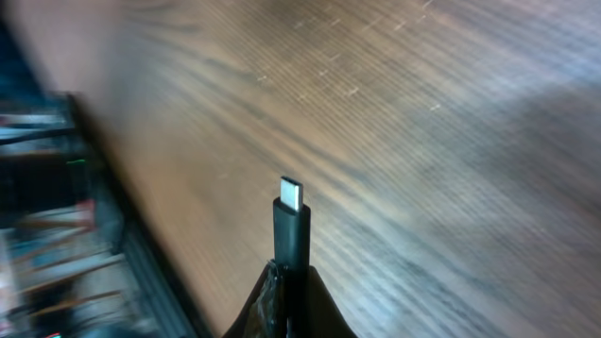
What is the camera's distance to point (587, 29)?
0.348ft

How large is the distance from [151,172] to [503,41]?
11.96 inches

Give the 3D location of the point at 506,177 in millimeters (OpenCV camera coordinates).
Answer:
(84, 3, 125)

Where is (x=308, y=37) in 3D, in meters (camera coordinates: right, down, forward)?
(0.005, -0.076, 0.177)

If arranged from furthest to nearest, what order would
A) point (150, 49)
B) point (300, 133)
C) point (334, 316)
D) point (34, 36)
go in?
point (34, 36), point (150, 49), point (300, 133), point (334, 316)

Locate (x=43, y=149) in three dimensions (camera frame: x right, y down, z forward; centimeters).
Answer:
(-31.5, -2.4, 37.1)

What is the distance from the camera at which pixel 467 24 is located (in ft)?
0.419

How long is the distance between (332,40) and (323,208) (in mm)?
95

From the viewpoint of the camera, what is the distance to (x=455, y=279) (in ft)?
0.460

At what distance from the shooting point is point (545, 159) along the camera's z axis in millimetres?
116

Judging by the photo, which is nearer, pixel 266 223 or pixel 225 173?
pixel 266 223

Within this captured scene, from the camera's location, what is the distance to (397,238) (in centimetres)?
15.5

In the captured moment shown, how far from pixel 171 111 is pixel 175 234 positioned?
115mm

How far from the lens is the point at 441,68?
135 millimetres

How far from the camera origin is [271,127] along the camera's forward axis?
0.202 metres

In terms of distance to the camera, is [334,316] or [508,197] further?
[508,197]

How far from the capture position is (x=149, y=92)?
29.7cm

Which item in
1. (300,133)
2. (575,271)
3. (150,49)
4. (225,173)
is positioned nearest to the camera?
(575,271)

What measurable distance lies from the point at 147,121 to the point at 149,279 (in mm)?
161

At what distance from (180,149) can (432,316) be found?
0.229 m

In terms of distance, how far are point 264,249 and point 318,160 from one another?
8.0cm

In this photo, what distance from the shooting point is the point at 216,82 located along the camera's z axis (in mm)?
232

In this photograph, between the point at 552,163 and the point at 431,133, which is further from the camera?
the point at 431,133
